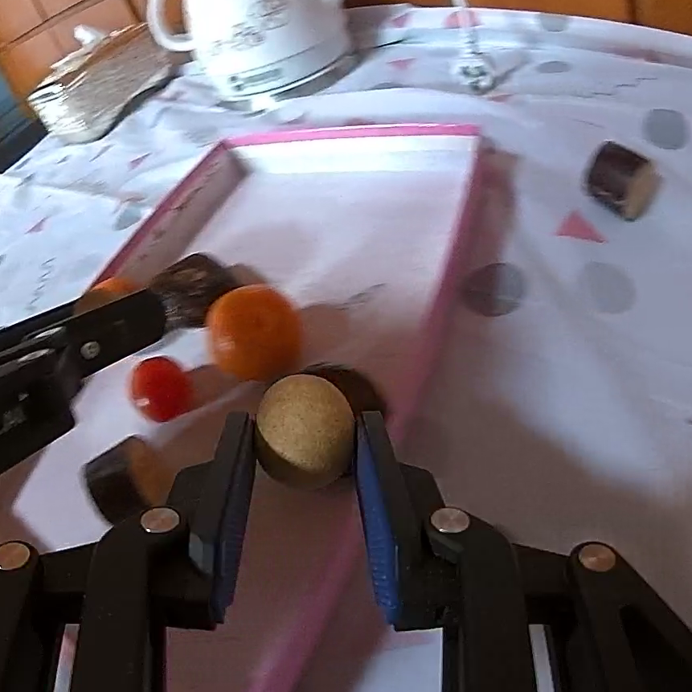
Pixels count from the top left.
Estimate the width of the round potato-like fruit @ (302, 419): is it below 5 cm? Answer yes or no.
yes

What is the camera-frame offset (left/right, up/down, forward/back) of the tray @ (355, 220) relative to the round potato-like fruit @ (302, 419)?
right by 3.0 cm, up by 6.9 cm and forward by 16.4 cm

